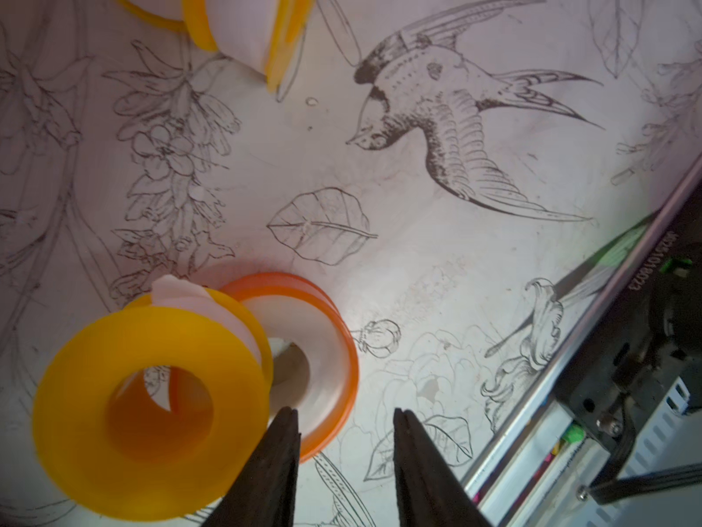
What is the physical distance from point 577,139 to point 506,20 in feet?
0.234

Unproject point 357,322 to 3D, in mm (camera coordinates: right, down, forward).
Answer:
(3, 27, 145)

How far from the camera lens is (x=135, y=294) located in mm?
118

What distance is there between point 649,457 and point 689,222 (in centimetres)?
14.8

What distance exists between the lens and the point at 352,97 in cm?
12.9

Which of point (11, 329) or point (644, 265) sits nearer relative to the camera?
point (11, 329)

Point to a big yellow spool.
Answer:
(78, 410)

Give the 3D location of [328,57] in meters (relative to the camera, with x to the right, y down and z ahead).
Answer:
(-0.009, -0.082, 0.124)

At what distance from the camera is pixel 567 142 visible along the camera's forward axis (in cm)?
16.3

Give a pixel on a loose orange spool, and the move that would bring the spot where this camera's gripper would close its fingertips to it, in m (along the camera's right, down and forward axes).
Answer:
[328, 347], offset (-0.009, -0.016, 0.028)

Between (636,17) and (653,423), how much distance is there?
9.21 inches

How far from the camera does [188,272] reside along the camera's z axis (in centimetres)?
12.2

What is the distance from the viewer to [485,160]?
0.151 m

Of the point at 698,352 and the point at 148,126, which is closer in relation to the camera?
the point at 148,126

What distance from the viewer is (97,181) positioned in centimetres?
10.9

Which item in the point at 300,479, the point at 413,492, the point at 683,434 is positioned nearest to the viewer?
the point at 413,492

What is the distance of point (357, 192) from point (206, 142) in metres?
0.065

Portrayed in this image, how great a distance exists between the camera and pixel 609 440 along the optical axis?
0.181m

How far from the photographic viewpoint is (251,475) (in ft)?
0.201
